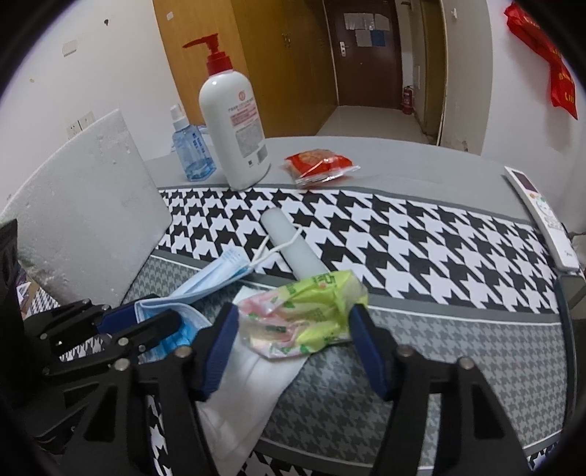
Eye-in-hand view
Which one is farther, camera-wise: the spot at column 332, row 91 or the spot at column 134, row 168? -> the spot at column 332, row 91
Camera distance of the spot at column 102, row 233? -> 0.16 m
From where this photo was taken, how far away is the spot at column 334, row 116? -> 2.68 m
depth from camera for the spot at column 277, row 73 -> 1.24 m
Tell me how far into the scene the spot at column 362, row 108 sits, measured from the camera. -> 2.82 m
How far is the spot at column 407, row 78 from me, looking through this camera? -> 2.27 m
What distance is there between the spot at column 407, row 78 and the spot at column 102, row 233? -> 3.79 m
